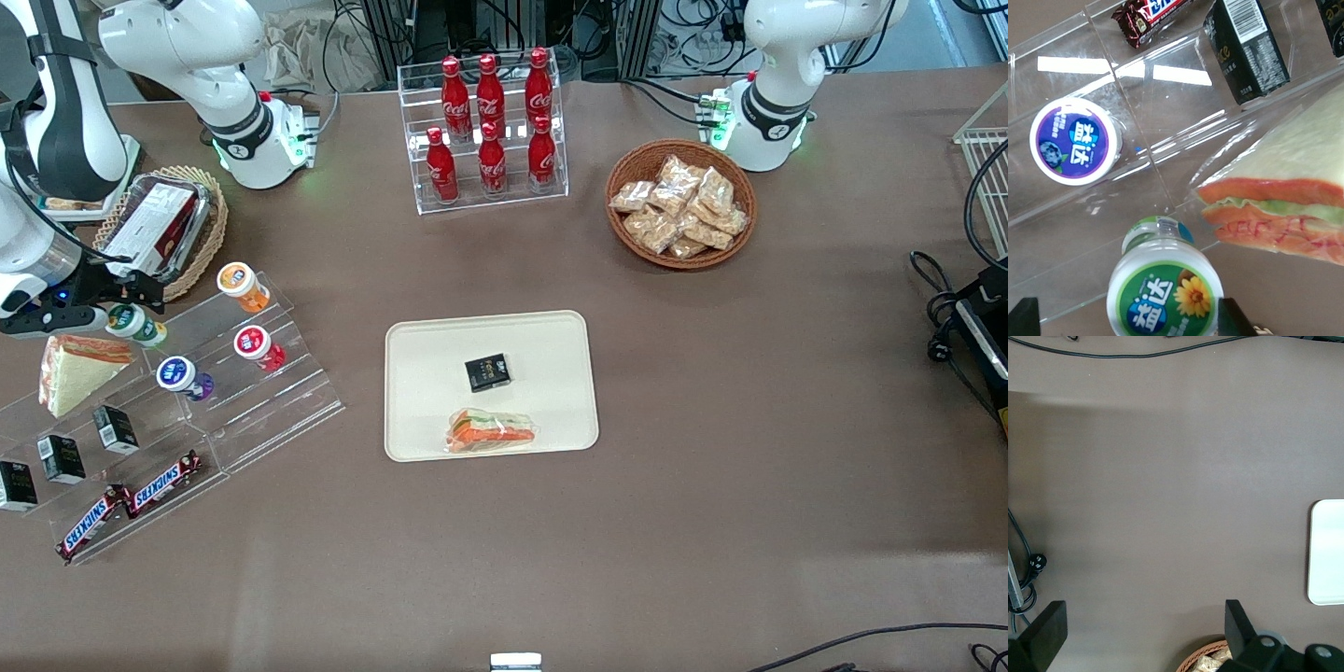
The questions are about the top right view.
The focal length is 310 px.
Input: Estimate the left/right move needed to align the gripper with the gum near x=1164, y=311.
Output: For the gum near x=1164, y=311: 0.6 inches right.
